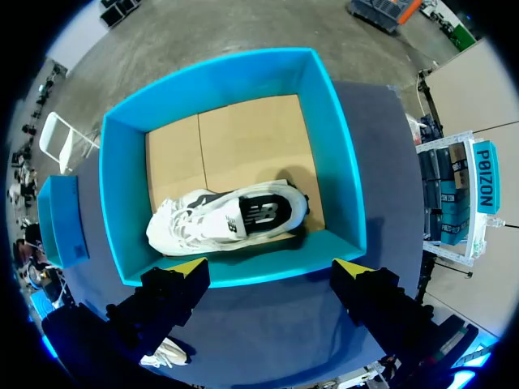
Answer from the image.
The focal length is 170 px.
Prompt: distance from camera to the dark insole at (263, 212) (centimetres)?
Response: 27.2 centimetres

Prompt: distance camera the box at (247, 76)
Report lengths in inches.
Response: 8.9 inches

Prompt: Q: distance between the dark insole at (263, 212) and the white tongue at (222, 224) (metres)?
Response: 0.075 metres

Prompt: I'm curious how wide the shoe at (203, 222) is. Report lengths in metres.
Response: 0.080 metres

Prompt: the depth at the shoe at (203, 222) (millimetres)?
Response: 229 millimetres

